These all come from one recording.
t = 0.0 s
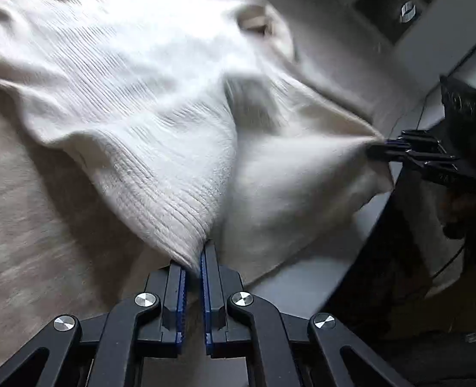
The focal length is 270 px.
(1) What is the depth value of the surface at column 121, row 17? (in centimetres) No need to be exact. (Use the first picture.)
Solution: 27 cm.
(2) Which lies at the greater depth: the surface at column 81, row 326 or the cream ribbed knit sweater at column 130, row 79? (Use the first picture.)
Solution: The cream ribbed knit sweater at column 130, row 79.
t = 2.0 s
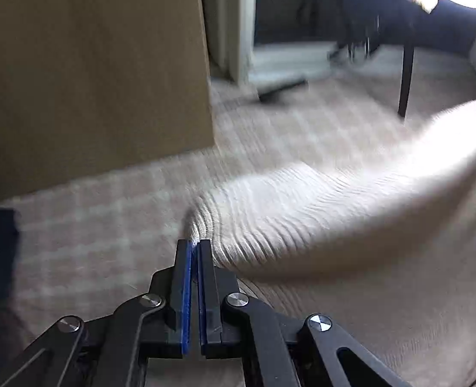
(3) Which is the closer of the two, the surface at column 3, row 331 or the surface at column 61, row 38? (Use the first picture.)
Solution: The surface at column 3, row 331.
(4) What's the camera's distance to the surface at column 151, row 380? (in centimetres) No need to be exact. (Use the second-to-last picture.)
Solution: 14 cm.
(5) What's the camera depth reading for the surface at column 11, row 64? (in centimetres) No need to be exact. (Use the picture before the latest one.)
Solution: 17 cm.
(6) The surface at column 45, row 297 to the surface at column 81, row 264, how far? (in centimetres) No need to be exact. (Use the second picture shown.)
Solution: 5 cm.
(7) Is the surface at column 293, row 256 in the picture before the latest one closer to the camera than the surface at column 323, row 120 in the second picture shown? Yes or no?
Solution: Yes.
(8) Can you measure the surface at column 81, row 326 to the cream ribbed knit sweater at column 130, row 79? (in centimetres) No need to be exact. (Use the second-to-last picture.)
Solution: 23 cm.
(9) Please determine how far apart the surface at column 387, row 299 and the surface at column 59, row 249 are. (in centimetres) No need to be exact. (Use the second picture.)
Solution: 32 cm.
